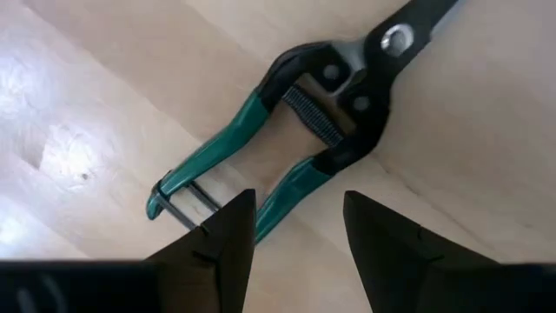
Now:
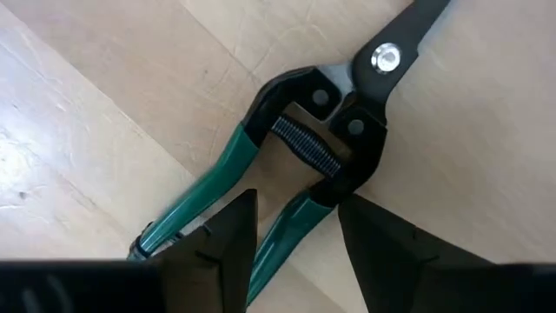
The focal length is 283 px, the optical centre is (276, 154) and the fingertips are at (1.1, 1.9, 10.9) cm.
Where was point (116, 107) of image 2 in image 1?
[141, 94]
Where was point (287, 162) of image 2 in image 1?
[293, 123]
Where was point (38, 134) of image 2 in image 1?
[88, 125]
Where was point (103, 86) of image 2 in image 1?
[128, 78]
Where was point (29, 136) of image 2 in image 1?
[82, 127]
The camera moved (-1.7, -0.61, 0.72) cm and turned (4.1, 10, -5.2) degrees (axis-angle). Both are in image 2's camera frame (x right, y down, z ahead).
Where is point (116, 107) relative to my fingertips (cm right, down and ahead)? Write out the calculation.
Match in image 1: (141, 94)
Lens distortion: small
Without the rotation = (141, 94) rotated by (-4.1, -10, 5.2) degrees = (83, 94)
Parallax in x = 83 - 116 = -33 px
Pixels from centre = 83 - 276 = -193 px
Depth = (focal length * move right - pixels from centre * move ahead) / parallax = (283 * (-1.7) - (-193) * 0.72) / (-33) = (-481.1 - (-138.96)) / (-33) = -342.14 / (-33) = 10.4 cm
Right of the camera = (x - centre x) * depth / focal length = (116 - 276) * 10.4 / 283 = -5.9 cm
Down from the camera = (y - centre y) * depth / focal length = (107 - 154) * 10.4 / 283 = -1.7 cm
Offset = (right, down, depth) - fingertips = (-5.9, -1.7, 10.4) - (1.1, 1.9, 10.9) = (-7.0, -3.6, -0.5) cm
Would closing now pinch that exact spot? no
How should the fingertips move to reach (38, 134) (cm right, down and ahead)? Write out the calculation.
Match in image 1: (88, 125)
Lens distortion: small
Without the rotation = (88, 125) rotated by (-4.1, -10, 5.2) degrees = (12, 121)
Parallax in x = 12 - 38 = -26 px
Pixels from centre = 12 - 276 = -264 px
Depth = (focal length * move right - pixels from centre * move ahead) / parallax = (283 * (-1.7) - (-264) * 0.72) / (-26) = (-481.1 - (-190.08)) / (-26) = -291.02 / (-26) = 11.2 cm
Right of the camera: about -9.6 cm
Down from the camera: about -0.8 cm
Offset = (right, down, depth) - fingertips = (-9.6, -0.8, 11.2) - (1.1, 1.9, 10.9) = (-10.7, -2.7, 0.3) cm
Would closing now pinch that exact spot? no
